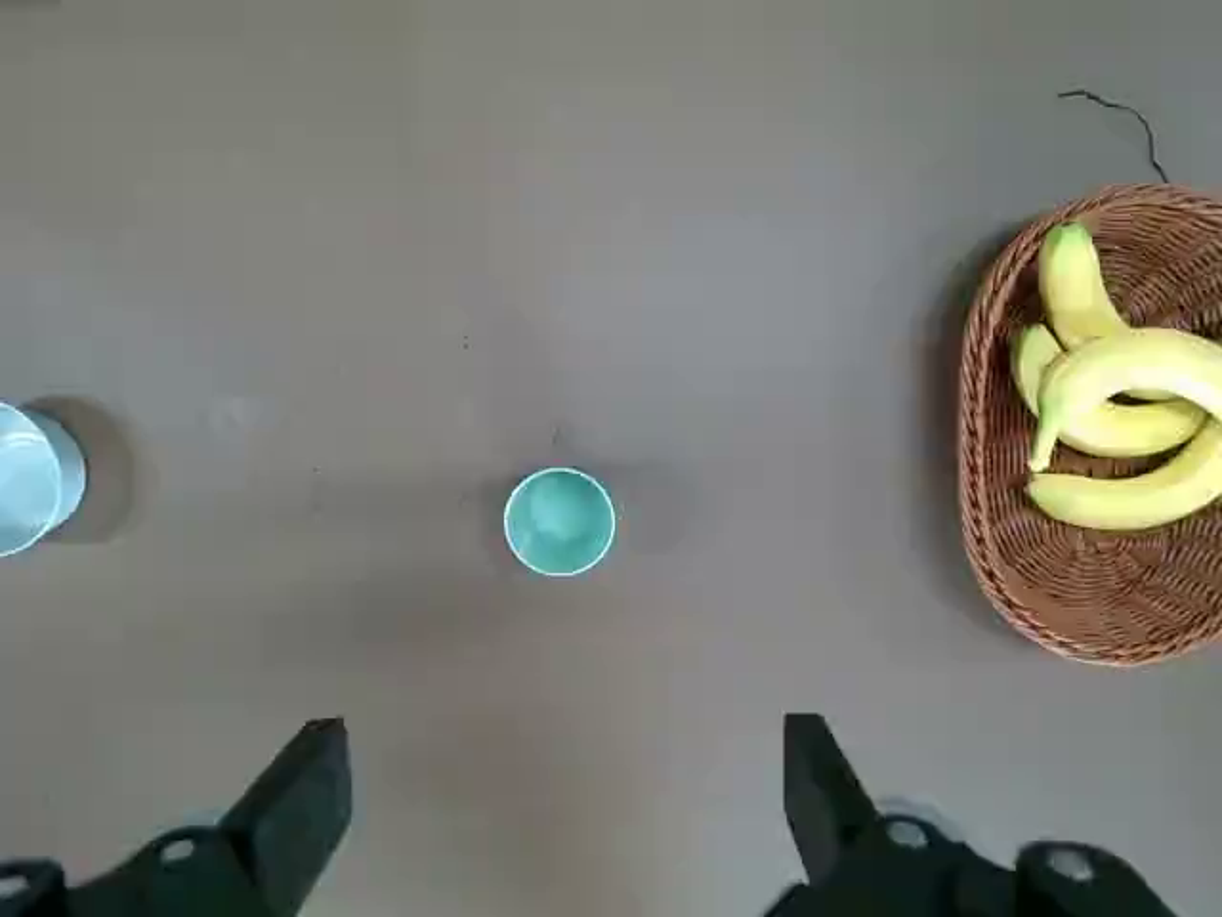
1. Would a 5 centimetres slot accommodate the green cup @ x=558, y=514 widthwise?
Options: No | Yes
No
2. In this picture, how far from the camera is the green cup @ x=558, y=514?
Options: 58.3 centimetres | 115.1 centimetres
58.3 centimetres
